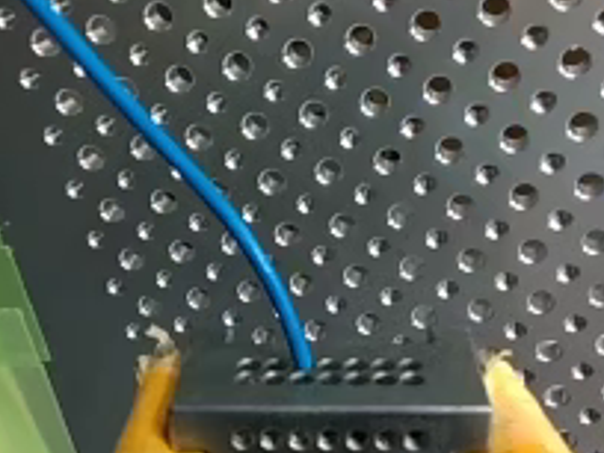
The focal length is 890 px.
(1) Depth reading at the connector at (333, 389)?
(A) 11.2 cm (B) 6.3 cm
Solution: A
(2) Not the pixel distance, the real one: how far is the connector at (333, 389) from the spot at (253, 57)?
(A) 74.3 cm (B) 149.0 cm (C) 37.1 cm (D) 18.5 cm
Solution: D
(3) Can you measure the spot at (519, 93) to the spot at (34, 371)?
(A) 34.3 cm (B) 21.6 cm
Solution: B
(4) How far from the camera would you say the spot at (424, 4) is?
(A) 26.4 cm (B) 54.6 cm
Solution: A
(5) So how far away from us is the spot at (519, 93) in this picture?
(A) 27.1 cm (B) 52.4 cm
Solution: A
(6) From this vantage point, how far off is the spot at (430, 430)?
(A) 7.2 cm (B) 3.2 cm (C) 4.8 cm (D) 10.8 cm
Solution: D
(7) Between the spot at (424, 4) and the spot at (137, 34), what's the distance?
(A) 9.0 cm (B) 18.9 cm (C) 39.9 cm
Solution: A
